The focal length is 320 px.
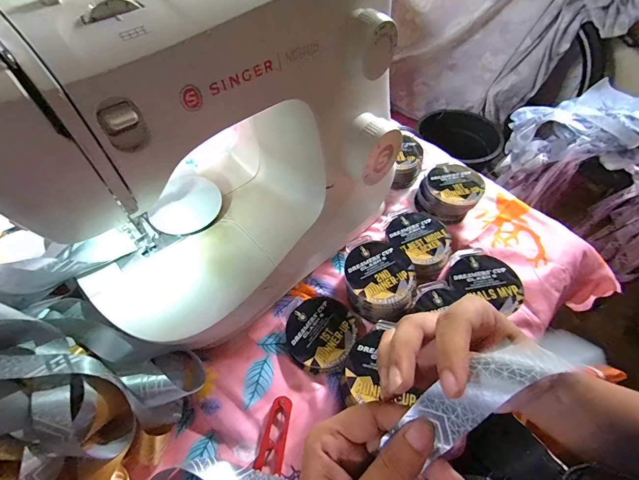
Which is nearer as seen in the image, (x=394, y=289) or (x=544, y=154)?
(x=394, y=289)

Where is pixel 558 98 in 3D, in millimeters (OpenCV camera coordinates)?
(916, -544, 1242)

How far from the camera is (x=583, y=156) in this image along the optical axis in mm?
796

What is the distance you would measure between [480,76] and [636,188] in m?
0.78

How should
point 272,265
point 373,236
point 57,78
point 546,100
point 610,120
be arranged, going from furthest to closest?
1. point 546,100
2. point 610,120
3. point 373,236
4. point 272,265
5. point 57,78

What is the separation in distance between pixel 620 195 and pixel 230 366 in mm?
982

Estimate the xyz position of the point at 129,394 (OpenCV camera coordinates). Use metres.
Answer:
(-0.160, 0.130, 0.273)

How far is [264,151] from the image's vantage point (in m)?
0.34

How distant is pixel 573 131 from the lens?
0.80 meters

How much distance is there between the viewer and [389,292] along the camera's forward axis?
13.15 inches

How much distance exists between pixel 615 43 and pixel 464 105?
492mm

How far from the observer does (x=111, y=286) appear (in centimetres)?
29.4

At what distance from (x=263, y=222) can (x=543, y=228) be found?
36.6cm

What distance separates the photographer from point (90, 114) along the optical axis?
17.3cm

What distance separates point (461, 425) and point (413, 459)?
0.03 m

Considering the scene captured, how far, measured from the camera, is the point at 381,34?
247 millimetres

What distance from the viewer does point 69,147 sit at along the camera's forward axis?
6.96 inches

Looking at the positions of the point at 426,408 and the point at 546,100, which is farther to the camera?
the point at 546,100

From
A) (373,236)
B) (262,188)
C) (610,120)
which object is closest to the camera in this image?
(262,188)

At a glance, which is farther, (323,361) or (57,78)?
(323,361)

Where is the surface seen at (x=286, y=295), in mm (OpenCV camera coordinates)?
(-38, 64, 377)

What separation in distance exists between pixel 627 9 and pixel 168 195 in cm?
146.7

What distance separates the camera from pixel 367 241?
0.37 m
